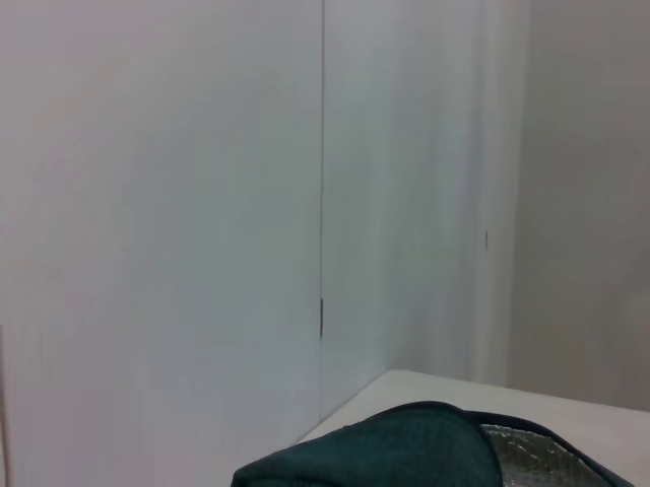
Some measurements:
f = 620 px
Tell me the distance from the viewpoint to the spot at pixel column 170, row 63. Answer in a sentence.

Seen from the camera, the spot at pixel column 170, row 63 lies at a depth of 0.441m.

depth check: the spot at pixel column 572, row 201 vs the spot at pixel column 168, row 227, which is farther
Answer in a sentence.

Of the spot at pixel column 572, row 201 and the spot at pixel column 168, row 227, the one with the larger depth is the spot at pixel column 572, row 201.

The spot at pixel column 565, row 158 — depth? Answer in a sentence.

The depth at the spot at pixel column 565, row 158 is 1.680m.

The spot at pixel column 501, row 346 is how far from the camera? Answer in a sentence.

The spot at pixel column 501, row 346 lies at roughly 1.675m from the camera.

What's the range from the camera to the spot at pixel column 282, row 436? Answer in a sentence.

Relative to the camera, the spot at pixel column 282, row 436 sits at a depth of 0.638m.

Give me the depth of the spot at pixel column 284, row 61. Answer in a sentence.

From the lens, the spot at pixel column 284, row 61 is about 0.574m away.

